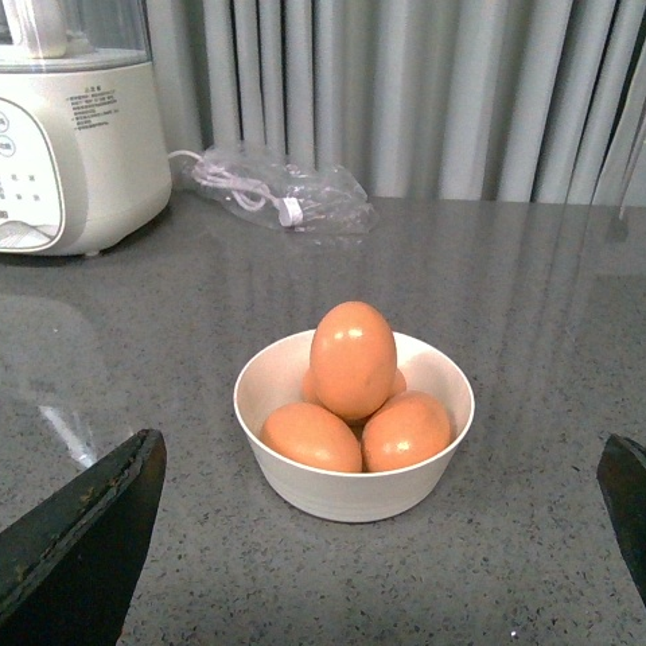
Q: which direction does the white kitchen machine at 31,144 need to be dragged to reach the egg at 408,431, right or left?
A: Right
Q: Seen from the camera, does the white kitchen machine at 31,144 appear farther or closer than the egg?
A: Farther
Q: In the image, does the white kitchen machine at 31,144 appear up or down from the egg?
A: Up
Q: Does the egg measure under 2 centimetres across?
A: No
